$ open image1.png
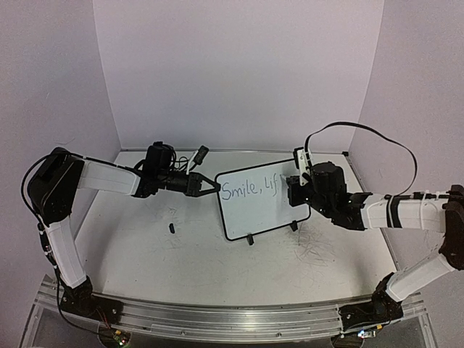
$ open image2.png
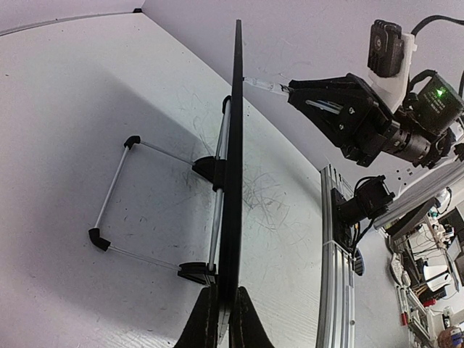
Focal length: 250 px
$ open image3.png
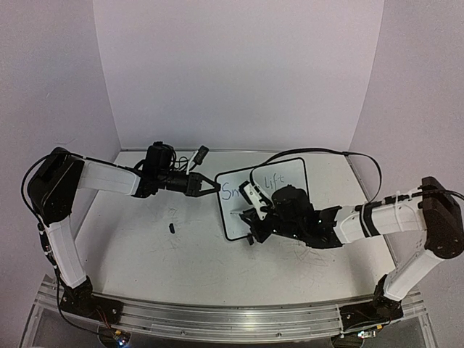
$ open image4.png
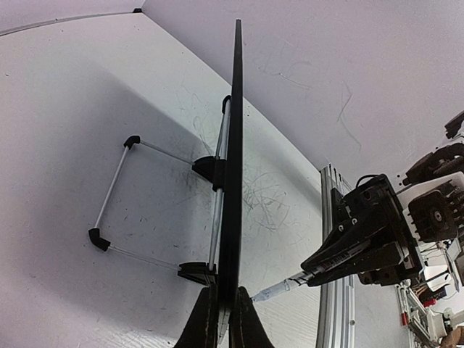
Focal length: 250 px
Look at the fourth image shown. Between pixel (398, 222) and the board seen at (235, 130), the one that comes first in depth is the board seen at (235, 130).
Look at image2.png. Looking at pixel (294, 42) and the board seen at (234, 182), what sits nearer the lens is the board seen at (234, 182).
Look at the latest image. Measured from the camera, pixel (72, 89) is 29.7 cm away.
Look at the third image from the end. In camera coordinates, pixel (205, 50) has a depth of 64.5 cm.
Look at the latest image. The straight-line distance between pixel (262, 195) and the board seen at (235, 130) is 35.5 cm.
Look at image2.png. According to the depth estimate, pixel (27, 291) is 14.5 cm from the camera.
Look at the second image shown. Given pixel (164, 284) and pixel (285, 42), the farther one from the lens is pixel (285, 42).
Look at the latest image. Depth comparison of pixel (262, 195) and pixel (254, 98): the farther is pixel (254, 98).
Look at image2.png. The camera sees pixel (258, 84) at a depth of 23.0 cm.
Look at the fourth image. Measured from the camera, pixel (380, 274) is 19.2 cm away.
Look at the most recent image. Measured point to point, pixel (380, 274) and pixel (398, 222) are 5.8 cm apart.
